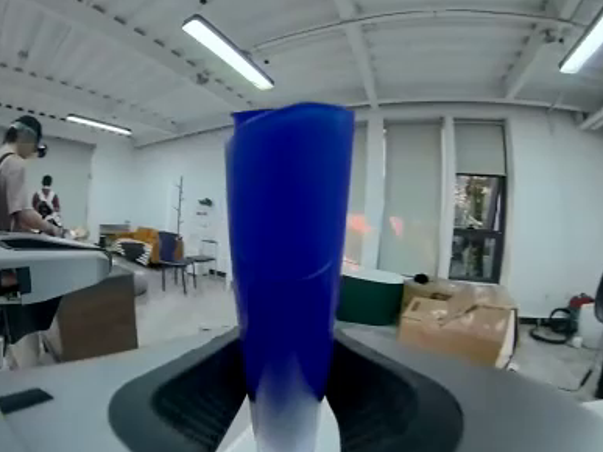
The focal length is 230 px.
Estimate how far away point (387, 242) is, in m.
3.011
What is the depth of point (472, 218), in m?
2.621
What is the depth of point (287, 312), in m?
0.063
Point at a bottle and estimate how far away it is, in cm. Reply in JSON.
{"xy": [290, 265], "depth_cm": 6.0}
